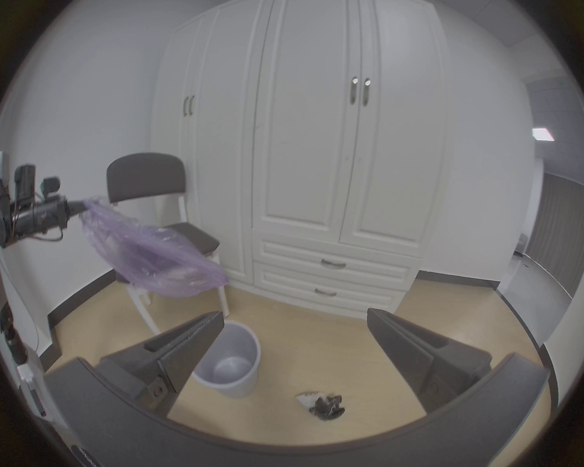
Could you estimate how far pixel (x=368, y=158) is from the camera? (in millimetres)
504 mm

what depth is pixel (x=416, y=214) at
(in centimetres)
52.1 cm

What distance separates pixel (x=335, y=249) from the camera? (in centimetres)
65.9 cm

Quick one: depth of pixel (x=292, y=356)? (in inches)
22.9 in

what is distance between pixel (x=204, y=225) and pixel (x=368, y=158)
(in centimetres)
85.4 cm

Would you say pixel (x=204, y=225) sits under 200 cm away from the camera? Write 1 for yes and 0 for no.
1

